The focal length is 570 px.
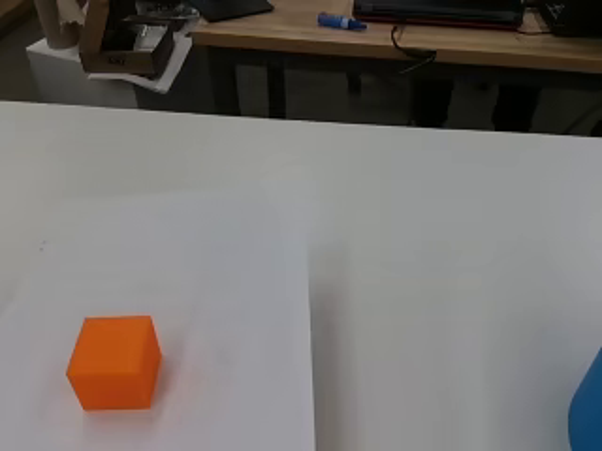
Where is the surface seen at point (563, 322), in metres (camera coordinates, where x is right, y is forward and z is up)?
(0.235, 0.521, -0.088)

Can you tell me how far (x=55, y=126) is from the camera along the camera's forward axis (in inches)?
30.27

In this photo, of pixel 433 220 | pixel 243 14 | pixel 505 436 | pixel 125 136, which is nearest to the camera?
pixel 505 436

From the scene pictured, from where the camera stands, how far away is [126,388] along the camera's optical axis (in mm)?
347

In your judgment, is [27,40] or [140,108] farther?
[27,40]

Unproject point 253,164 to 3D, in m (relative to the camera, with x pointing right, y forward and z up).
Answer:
(-0.062, 0.701, 0.075)

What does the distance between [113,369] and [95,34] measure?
4.250 ft

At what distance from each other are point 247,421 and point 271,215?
0.18 m

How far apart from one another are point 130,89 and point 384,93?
1.10 meters

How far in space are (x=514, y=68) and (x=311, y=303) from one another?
851 mm

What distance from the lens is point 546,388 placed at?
473 millimetres

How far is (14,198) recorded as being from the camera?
2.173ft

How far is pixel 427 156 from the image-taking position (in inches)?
27.80

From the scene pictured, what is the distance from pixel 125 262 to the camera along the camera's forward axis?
45.0cm

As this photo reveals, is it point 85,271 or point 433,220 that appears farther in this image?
point 433,220

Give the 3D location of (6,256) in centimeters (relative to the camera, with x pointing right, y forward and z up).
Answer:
(-30.7, 59.5, -3.2)

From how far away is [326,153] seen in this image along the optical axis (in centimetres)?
71.5

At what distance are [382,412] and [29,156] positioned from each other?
53.7 cm

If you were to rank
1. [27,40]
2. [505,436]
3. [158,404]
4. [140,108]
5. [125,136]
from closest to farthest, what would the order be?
1. [158,404]
2. [505,436]
3. [125,136]
4. [140,108]
5. [27,40]

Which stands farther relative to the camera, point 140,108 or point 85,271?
point 140,108

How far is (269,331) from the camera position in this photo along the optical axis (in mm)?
395

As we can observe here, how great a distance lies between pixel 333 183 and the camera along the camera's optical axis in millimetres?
671

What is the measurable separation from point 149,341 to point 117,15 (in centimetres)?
133.0
